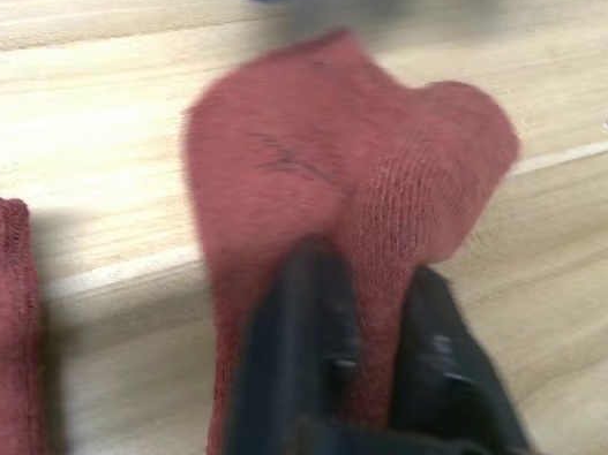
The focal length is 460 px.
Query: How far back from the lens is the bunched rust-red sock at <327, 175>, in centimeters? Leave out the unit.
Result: 10.1
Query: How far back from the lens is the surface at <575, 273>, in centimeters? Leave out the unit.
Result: 15.5
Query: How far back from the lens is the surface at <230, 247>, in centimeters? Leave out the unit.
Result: 10.1
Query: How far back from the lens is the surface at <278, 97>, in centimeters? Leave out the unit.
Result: 12.0
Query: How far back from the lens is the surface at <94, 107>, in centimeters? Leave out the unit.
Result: 15.5
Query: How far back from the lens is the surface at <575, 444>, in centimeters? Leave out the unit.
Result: 13.1
